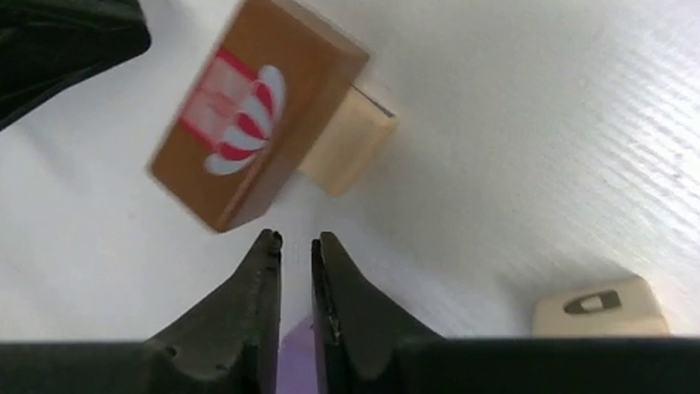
Prompt: you're the gripper. is the pale tan block at pixel 622,307 less than 14 centimeters from your fingertips? True or false?
Response: True.

Prompt: Which way, and how far, should the hand shift sideways to be centered on the brown block at pixel 281,71? Reply in plain English.
Response: 0.3 centimeters left to line up with the brown block at pixel 281,71.

Prompt: How far ahead of your fingertips is the brown block at pixel 281,71, counting only the way the gripper faces? Reply in plain English.
Response: About 3.1 centimeters along the axis.

